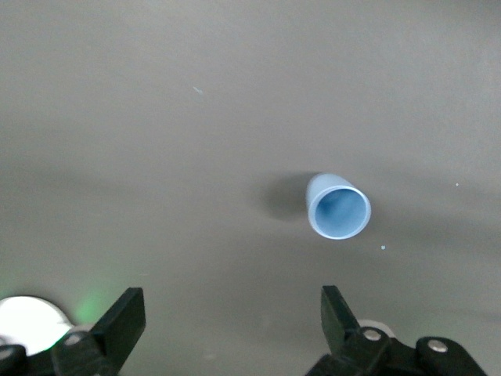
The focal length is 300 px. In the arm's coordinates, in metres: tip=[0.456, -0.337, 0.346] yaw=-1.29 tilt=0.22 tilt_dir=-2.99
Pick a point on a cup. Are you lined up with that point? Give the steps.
Cup: pixel (338, 207)
Spot straight below the gripper: (252, 164)
Gap right in the picture ≈ 0.135 m
Gap up in the picture ≈ -0.063 m
Picture right, in the arm's axes = (cos(yaw), sin(yaw)) = (cos(-1.29), sin(-1.29)) = (0.277, -0.961)
Picture up, in the arm's axes = (-sin(yaw), cos(yaw)) = (0.961, 0.277)
Move = gap right × picture right + gap up × picture up = 0.135 × (0.277, -0.961) + (-0.063) × (0.961, 0.277) = (-0.023, -0.147) m
Goal = tip + move = (0.456, -0.337) + (-0.023, -0.147) = (0.433, -0.484) m
Distance to move = √((-0.023)² + (-0.147)²) = 0.149 m
Lined up (within 0.02 m)? 0.149 ≥ 0.02, so no
